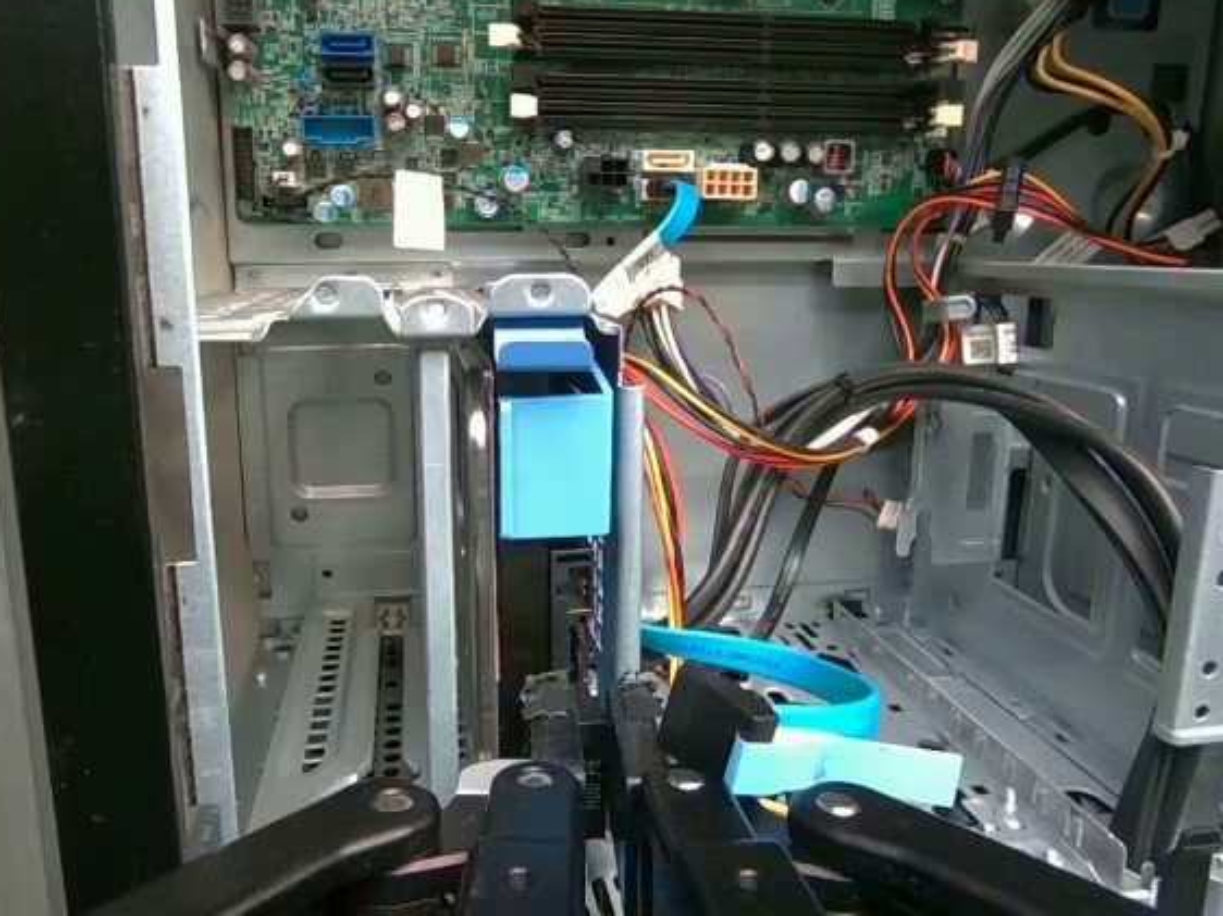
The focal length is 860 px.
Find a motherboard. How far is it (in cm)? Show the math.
Position in the image: (562, 44)
Endpoints: (220, 50), (960, 50)
Span in pixels = 960 − 220 = 740 px
Real span ≈ 23.8 cm
Depth = focal length × real span ÷ span in pixels = 860 × 23.8 ÷ 740 = 27.7 cm
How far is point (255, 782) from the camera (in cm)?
20.7
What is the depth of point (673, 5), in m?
0.281
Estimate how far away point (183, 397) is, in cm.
13.6
